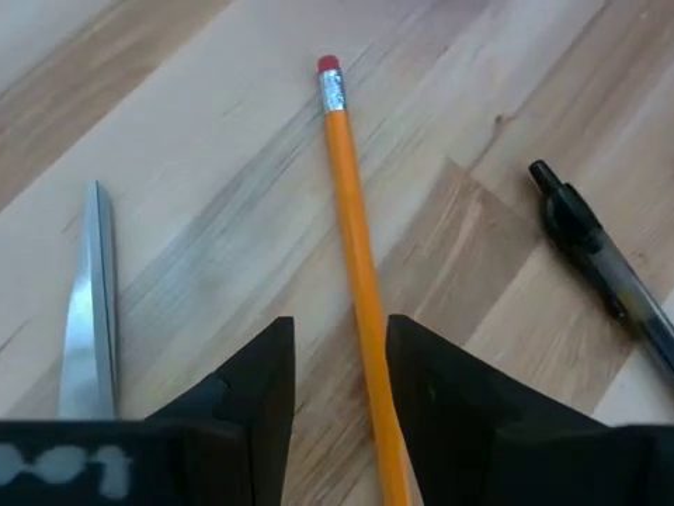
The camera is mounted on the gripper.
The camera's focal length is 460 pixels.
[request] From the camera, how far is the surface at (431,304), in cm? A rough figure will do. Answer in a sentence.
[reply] It's about 14 centimetres away.
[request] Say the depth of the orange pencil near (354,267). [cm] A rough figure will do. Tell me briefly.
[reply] Depth: 13 centimetres.
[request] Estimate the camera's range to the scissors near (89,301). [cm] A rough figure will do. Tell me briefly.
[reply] Looks like 12 centimetres.
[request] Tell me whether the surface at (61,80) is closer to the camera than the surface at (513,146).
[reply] Yes.
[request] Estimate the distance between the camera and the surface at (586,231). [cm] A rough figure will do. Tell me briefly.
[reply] Around 14 centimetres.
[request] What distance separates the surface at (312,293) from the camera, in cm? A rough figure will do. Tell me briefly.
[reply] Approximately 13 centimetres.
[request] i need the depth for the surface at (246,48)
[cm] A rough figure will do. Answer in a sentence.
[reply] It's roughly 15 centimetres from the lens.
